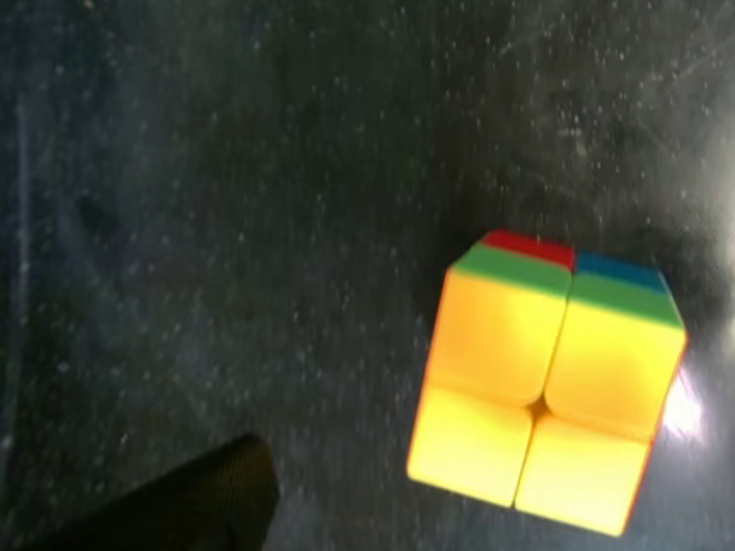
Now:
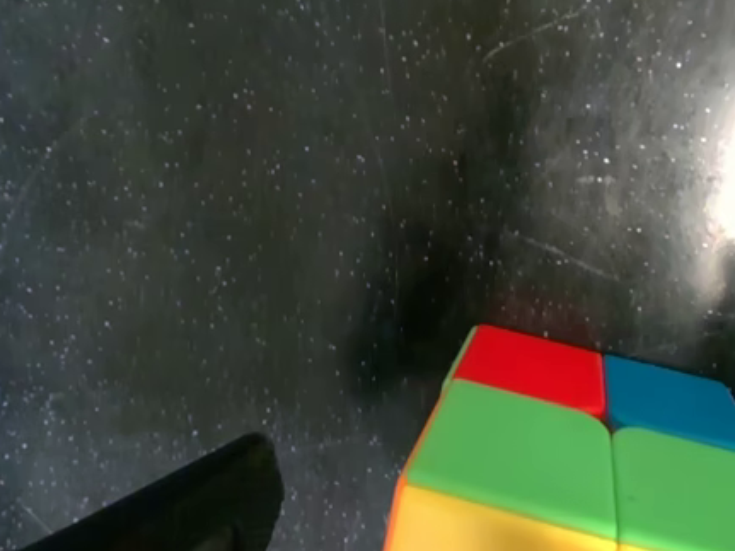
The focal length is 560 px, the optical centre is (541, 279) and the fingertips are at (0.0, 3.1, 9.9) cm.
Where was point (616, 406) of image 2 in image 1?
[580, 267]
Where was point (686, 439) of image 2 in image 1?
[620, 282]
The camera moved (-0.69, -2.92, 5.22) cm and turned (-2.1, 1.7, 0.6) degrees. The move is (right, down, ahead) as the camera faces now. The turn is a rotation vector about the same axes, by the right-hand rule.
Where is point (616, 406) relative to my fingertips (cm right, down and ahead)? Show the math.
In image 1: (580, 267)
Lens distortion: small
With the camera's turn undone = (580, 267) rotated by (2.1, -1.7, -0.6) degrees = (563, 246)
Shift in y = 246 − 406 = -160 px
Pixels from centre = 246 − 279 = -33 px
Depth = (focal length × move down − pixels from centre × move ahead) / shift = (560 × (-2.92) − (-33) × 5.22) / (-160) = (-1635.2 − (-172.26)) / (-160) = -1462.94 / (-160) = 9.1 cm
Right of the camera = (x − centre x) × depth / focal length = (616 − 541) × 9.1 / 560 = 1.2 cm
Down from the camera = (y − centre y) × depth / focal length = (406 − 279) × 9.1 / 560 = 2.1 cm
Offset = (right, down, depth) − fingertips = (1.2, 2.1, 9.1) − (0.0, 3.1, 9.9) = (1.2, -1.0, -0.8) cm
Between the fingers? maybe
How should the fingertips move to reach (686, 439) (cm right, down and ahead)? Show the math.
In image 1: (620, 282)
Lens distortion: small
With the camera's turn undone = (620, 282) rotated by (2.1, -1.7, -0.6) degrees = (603, 261)
Shift in y = 261 − 439 = -178 px
Pixels from centre = 261 − 279 = -18 px
Depth = (focal length × move down − pixels from centre × move ahead) / shift = (560 × (-2.92) − (-18) × 5.22) / (-178) = (-1635.2 − (-93.96)) / (-178) = -1541.24 / (-178) = 8.7 cm
Right of the camera = (x − centre x) × depth / focal length = (686 − 541) × 8.7 / 560 = 2.3 cm
Down from the camera = (y − centre y) × depth / focal length = (439 − 279) × 8.7 / 560 = 2.5 cm
Offset = (right, down, depth) − fingertips = (2.3, 2.5, 8.7) − (0.0, 3.1, 9.9) = (2.3, -0.6, -1.2) cm
Between the fingers? maybe
